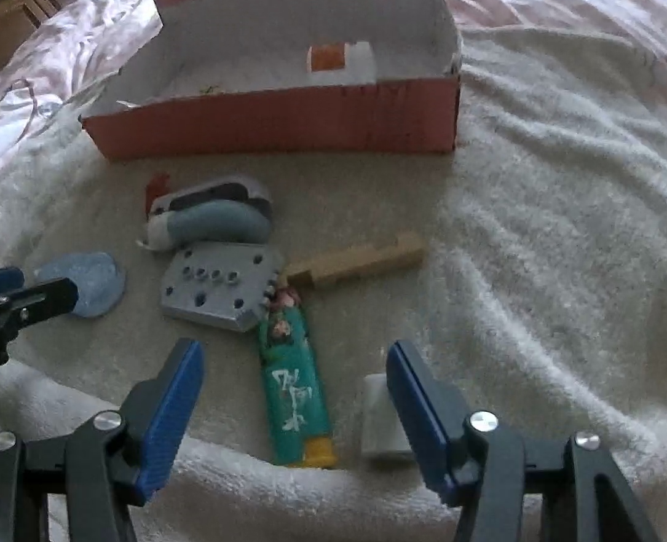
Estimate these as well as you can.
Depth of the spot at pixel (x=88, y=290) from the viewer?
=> about 18cm
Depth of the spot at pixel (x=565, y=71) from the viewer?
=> about 26cm
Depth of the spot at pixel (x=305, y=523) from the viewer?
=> about 11cm
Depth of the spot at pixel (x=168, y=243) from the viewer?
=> about 19cm
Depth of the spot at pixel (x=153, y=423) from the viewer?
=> about 7cm
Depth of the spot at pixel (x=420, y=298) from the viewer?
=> about 17cm
